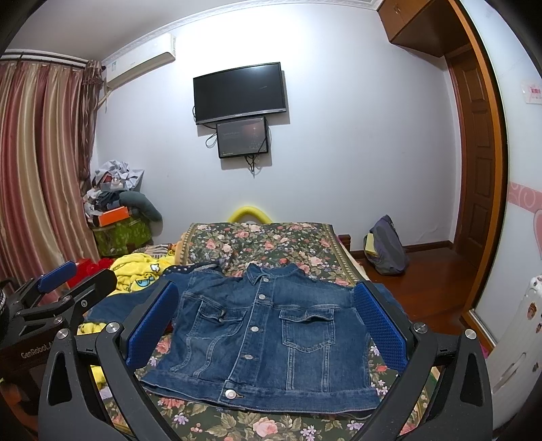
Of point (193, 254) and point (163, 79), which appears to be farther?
point (163, 79)

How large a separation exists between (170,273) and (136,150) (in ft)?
5.49

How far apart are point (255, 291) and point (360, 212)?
139.6cm

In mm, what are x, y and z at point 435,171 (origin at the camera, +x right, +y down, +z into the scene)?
(1600, -491, 1418)

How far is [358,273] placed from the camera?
2.300 ft

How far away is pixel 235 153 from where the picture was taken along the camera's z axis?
1541 millimetres

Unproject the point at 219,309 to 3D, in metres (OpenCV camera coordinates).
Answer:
(-0.120, 0.225, 0.512)

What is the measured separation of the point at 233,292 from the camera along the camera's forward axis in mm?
584

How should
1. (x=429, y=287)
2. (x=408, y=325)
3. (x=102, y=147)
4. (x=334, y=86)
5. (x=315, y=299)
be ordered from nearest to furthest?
(x=408, y=325) → (x=315, y=299) → (x=429, y=287) → (x=334, y=86) → (x=102, y=147)

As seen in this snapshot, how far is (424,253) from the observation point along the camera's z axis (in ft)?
5.27

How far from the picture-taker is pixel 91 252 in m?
1.44

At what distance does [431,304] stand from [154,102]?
2777 mm

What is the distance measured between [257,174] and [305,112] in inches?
25.15

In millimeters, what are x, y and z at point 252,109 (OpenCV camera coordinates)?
(-87, -872, 1428)

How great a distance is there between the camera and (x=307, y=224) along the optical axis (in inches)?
41.40

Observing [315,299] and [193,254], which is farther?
[193,254]

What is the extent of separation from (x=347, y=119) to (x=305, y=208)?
2.672 feet

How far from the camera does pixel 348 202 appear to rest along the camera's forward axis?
5.341 feet

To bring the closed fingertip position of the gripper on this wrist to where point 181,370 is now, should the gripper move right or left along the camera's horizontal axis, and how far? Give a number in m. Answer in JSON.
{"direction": "left", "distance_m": 0.158}

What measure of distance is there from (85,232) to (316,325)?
2015 millimetres

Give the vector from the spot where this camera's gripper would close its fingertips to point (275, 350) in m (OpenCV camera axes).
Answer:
(0.021, 0.213, 0.232)

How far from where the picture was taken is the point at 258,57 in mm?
1326

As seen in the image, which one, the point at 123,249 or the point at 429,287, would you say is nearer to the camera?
the point at 429,287

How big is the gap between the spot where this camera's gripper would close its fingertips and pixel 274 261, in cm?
64.0

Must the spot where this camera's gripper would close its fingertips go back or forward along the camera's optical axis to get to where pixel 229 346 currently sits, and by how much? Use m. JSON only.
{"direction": "forward", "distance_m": 0.232}

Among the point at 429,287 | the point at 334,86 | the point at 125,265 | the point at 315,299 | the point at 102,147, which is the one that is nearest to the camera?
the point at 315,299

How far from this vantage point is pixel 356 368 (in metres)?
0.28
